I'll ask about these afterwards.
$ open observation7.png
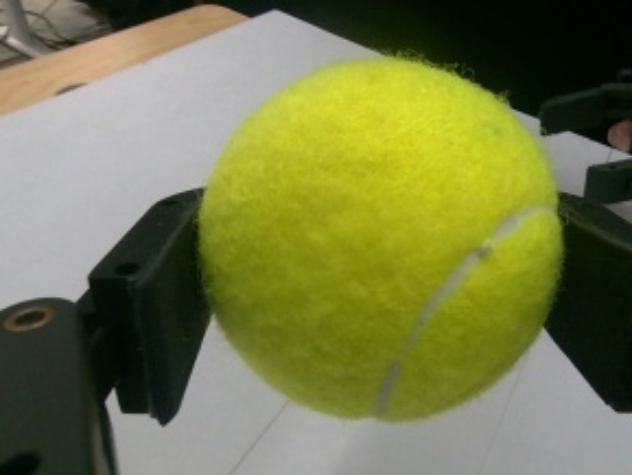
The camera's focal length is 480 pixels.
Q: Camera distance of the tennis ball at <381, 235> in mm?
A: 58 mm
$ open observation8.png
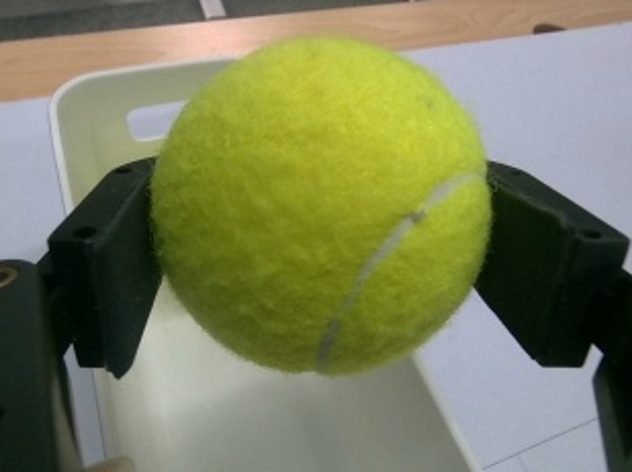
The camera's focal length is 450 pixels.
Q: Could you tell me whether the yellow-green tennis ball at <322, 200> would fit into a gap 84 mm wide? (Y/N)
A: Y
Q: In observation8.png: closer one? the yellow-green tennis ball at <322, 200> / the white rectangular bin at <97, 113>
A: the yellow-green tennis ball
